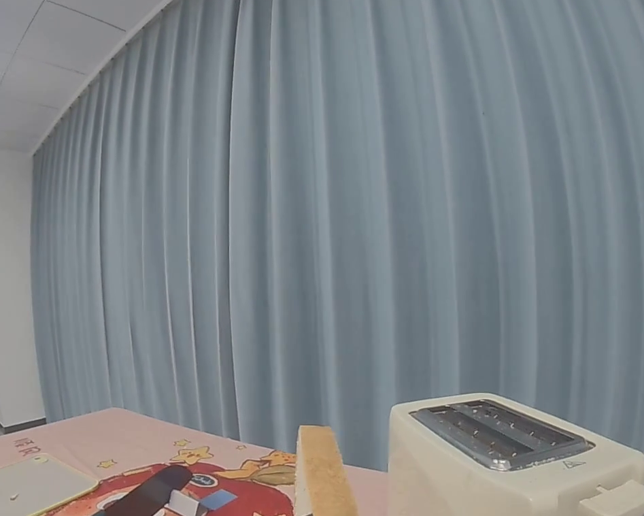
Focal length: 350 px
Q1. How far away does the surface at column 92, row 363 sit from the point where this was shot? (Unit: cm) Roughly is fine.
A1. Roughly 209 centimeters

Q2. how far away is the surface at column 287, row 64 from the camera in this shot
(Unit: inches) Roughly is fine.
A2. Roughly 52 inches

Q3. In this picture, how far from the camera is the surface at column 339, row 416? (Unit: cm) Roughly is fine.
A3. Roughly 106 centimeters

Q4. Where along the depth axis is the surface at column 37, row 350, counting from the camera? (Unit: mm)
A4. Roughly 2903 millimeters

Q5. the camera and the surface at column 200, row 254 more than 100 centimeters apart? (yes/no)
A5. Yes

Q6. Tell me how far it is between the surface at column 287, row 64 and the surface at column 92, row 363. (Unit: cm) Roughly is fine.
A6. Roughly 215 centimeters

